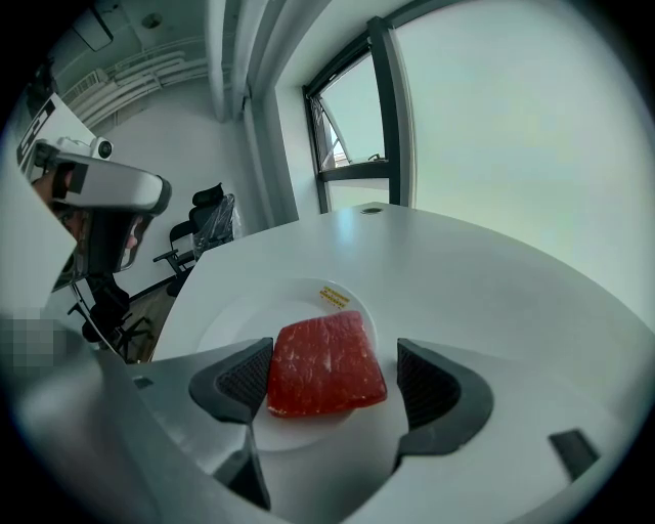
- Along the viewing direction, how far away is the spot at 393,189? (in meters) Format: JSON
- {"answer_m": 0.735}
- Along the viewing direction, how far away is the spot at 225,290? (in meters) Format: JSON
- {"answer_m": 0.201}
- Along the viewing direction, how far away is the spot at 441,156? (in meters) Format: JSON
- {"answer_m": 0.515}
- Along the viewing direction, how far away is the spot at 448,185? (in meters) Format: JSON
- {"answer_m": 0.550}
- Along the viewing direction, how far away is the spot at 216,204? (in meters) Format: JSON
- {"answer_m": 1.168}
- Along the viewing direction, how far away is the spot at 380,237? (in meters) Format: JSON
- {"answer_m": 0.272}
